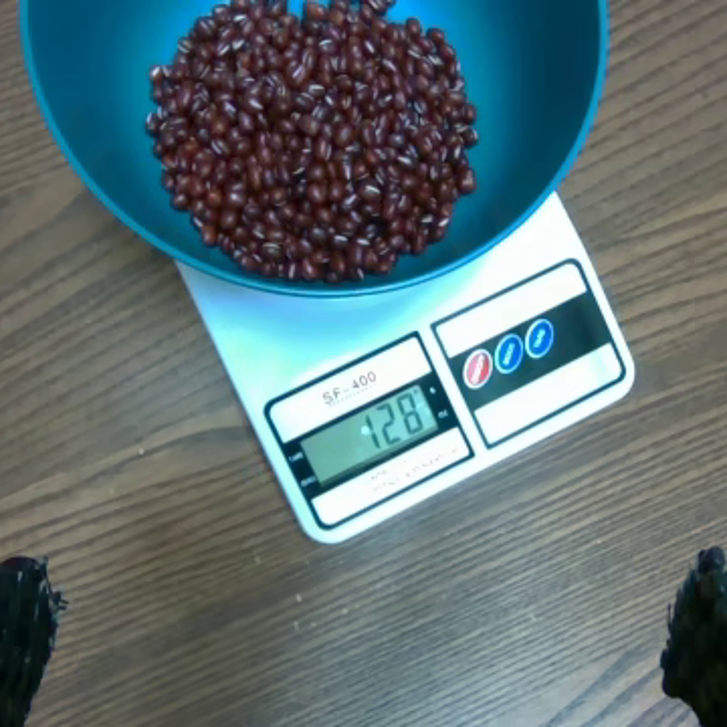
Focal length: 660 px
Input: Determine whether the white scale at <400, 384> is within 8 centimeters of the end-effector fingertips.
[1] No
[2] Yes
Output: 1
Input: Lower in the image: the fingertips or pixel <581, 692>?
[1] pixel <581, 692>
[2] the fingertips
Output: 1
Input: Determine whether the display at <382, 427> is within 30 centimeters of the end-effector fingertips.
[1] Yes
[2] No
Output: 1
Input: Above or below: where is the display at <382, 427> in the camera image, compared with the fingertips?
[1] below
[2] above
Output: 2
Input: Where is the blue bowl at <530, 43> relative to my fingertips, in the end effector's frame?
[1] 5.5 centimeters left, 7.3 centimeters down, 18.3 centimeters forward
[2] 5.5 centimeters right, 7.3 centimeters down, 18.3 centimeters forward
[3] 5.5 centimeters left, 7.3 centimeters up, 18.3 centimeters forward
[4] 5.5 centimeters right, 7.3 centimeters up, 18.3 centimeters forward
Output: 4
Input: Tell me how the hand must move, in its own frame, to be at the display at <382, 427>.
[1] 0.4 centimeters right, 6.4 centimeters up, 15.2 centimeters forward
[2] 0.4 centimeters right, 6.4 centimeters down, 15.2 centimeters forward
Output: 2
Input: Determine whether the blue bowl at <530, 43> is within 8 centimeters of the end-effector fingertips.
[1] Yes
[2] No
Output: 2
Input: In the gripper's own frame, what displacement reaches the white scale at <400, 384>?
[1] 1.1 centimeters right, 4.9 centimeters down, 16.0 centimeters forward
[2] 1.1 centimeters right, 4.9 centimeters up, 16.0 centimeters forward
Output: 1
